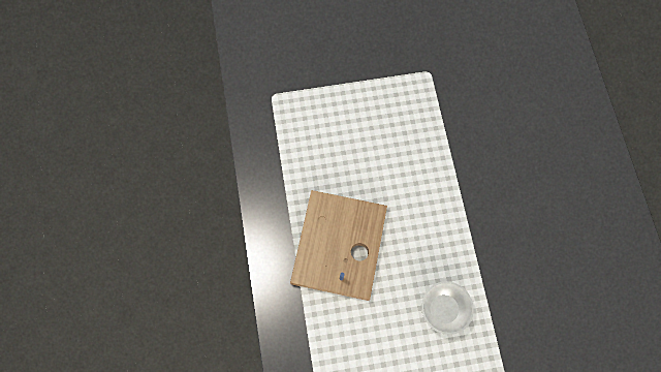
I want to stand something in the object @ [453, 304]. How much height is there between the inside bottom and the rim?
About 3.0cm.
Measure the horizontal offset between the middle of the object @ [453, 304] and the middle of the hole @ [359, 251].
About 20.0cm.
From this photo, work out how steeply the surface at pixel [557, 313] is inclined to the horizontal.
About 0°.
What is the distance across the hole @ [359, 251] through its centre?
About 3.6cm.
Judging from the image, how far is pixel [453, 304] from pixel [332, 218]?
About 29.5cm.
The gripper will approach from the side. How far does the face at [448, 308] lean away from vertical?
About 90°.
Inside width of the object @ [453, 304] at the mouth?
About 9.3cm.
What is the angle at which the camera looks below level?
About 73°.
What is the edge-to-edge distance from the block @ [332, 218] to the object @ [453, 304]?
About 9.9cm.
